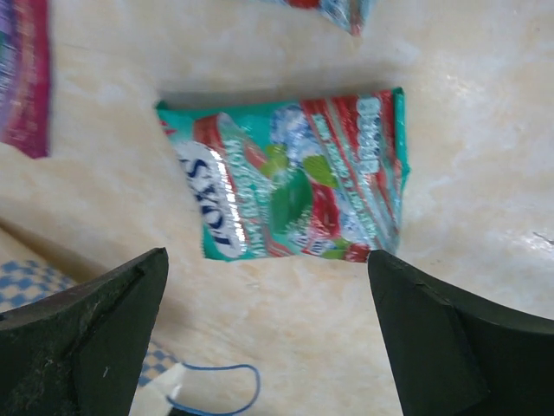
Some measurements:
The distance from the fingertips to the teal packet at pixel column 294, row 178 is 7.3 centimetres.
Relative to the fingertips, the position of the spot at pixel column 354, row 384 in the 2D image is lower.
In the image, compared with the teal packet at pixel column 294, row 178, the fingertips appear lower.
